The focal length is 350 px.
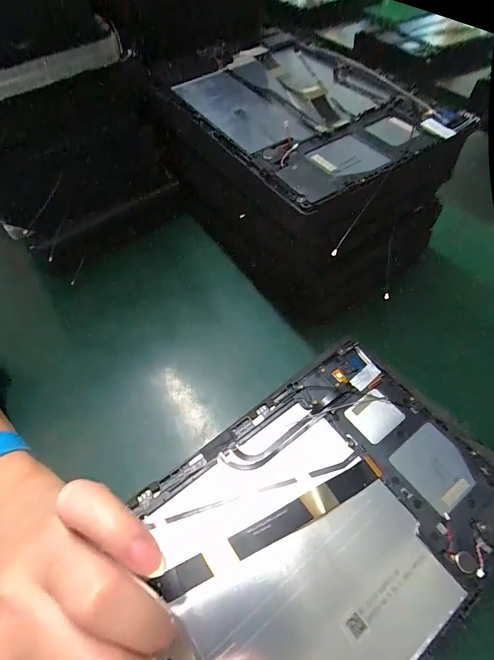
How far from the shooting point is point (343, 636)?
0.563ft

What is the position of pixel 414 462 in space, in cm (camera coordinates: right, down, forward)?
(10.3, 8.1, 21.7)

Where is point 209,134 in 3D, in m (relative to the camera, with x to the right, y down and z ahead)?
(-0.028, -0.144, 0.260)

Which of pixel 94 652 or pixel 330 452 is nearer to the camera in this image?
pixel 94 652

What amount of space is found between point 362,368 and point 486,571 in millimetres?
128

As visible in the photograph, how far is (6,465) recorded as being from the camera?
7.39 inches

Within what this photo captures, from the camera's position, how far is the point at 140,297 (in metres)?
0.95

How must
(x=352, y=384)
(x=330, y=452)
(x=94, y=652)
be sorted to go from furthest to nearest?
(x=352, y=384) → (x=330, y=452) → (x=94, y=652)

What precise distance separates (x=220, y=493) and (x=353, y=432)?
92mm

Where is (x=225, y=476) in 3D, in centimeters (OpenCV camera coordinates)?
(-1.3, 8.9, 21.5)

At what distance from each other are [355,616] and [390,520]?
0.05 m

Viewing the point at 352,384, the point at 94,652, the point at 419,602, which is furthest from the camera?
the point at 352,384

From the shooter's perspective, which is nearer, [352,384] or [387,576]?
[387,576]

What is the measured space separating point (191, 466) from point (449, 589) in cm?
15.0

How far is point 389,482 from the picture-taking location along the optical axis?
210 mm

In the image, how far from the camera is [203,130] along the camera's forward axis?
264 millimetres

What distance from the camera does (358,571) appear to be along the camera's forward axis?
0.613 feet

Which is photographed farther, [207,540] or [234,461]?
[234,461]

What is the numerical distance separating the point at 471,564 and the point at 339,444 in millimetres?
87

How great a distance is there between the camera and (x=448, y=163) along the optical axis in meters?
0.26

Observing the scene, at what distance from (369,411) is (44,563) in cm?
19.3

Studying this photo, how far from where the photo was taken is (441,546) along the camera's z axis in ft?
0.63

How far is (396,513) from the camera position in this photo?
0.20 meters
